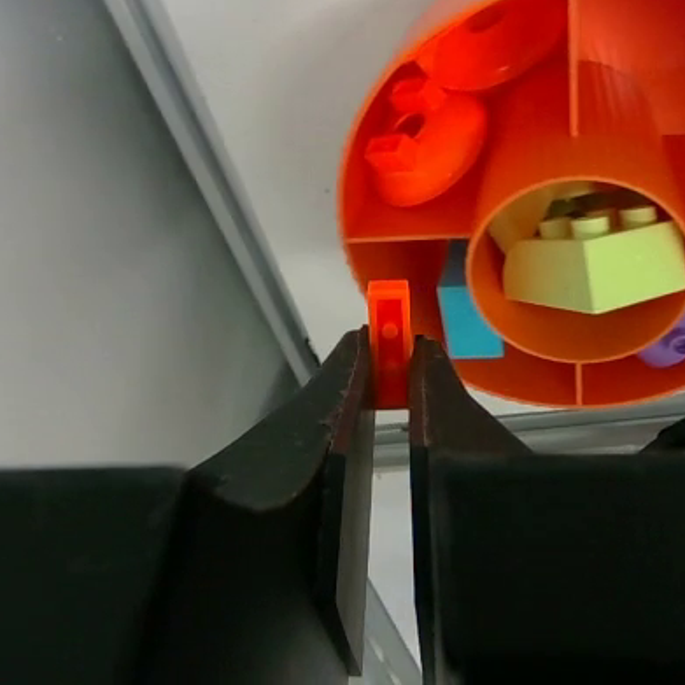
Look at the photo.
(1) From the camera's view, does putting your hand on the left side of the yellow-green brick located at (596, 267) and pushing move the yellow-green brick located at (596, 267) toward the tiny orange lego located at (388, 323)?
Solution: No.
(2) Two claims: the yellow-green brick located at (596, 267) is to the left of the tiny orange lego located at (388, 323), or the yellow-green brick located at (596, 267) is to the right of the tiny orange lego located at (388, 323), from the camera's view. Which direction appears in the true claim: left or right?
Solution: Right.
